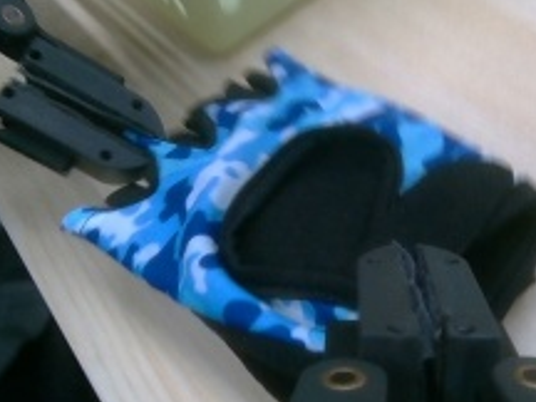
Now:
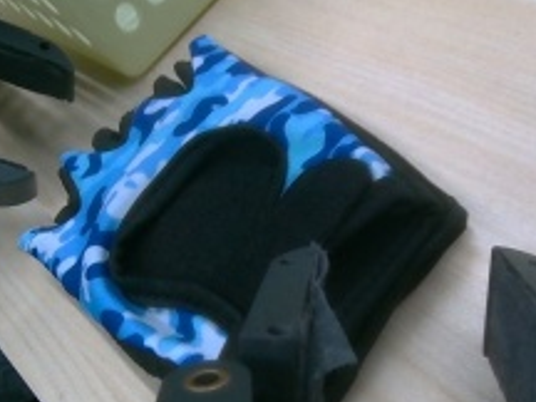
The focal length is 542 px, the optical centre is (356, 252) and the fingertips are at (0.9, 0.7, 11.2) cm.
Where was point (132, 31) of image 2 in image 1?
[231, 12]
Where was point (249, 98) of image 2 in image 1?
[344, 102]
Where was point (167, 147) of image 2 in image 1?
[264, 140]
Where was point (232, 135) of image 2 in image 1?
[337, 132]
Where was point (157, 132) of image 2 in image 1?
[245, 120]
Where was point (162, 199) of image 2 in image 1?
[266, 191]
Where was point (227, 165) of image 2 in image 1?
[330, 161]
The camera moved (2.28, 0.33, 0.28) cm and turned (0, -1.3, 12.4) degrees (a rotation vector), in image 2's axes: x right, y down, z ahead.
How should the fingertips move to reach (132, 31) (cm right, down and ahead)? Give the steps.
Match in image 1: (231, 12)
Lens distortion: small
With the camera's turn undone = (231, 12) rotated by (0, 1.3, -12.4) degrees = (196, 44)
Shift in x = 196 - 132 = 64 px
Pixels from centre = 196 - 356 = -160 px
Depth = (focal length × move right - pixels from centre × move ahead) / shift = (542 × 2.28 - (-160) × 0.28) / 64 = (1235.76 - (-44.8)) / 64 = 1280.56 / 64 = 20.0 cm
Right of the camera = (x - centre x) × depth / focal length = (132 - 356) × 20.0 / 542 = -8.3 cm
Down from the camera = (y - centre y) × depth / focal length = (31 - 252) × 20.0 / 542 = -8.2 cm
From the fingertips = (right, down, depth) - fingertips = (-8.3, -8.2, 20.0) - (0.9, 0.7, 11.2) = (-9.2, -8.9, 8.8) cm
Would closing now pinch that exact spot? no
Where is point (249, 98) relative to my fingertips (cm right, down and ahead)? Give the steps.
Match in image 1: (344, 102)
Lens distortion: small
With the camera's turn undone = (344, 102) rotated by (0, 1.3, -12.4) degrees = (324, 107)
Shift in x = 324 - 249 = 75 px
Pixels from centre = 324 - 356 = -32 px
Depth = (focal length × move right - pixels from centre × move ahead) / shift = (542 × 2.28 - (-32) × 0.28) / 75 = (1235.76 - (-8.96)) / 75 = 1244.72 / 75 = 16.6 cm
Right of the camera = (x - centre x) × depth / focal length = (249 - 356) × 16.6 / 542 = -3.3 cm
Down from the camera = (y - centre y) × depth / focal length = (98 - 252) × 16.6 / 542 = -4.7 cm
From the fingertips = (right, down, depth) - fingertips = (-3.3, -4.7, 16.6) - (0.9, 0.7, 11.2) = (-4.2, -5.4, 5.4) cm
Would closing now pinch that exact spot? no
